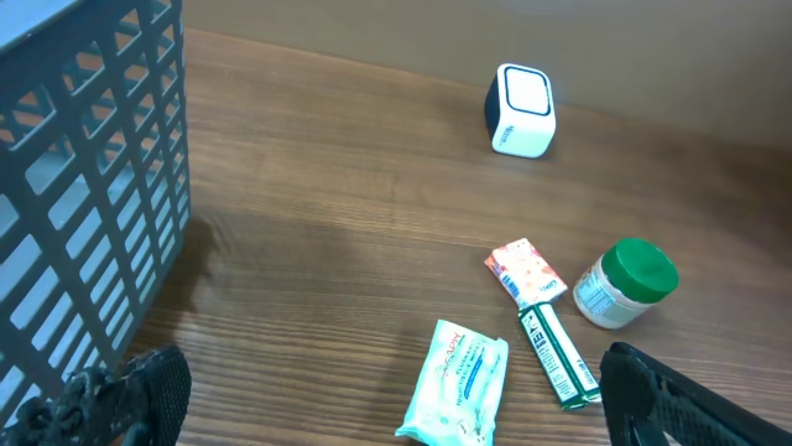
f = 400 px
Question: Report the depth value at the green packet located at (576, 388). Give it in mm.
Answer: 353 mm.

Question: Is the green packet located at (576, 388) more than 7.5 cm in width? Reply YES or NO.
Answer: NO.

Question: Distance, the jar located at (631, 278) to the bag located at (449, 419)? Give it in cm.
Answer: 21.6 cm.

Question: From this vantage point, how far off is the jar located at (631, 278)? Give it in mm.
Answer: 375 mm.

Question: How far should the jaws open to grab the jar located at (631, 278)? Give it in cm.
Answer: 6.5 cm.

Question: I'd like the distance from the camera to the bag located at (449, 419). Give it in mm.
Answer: 307 mm.

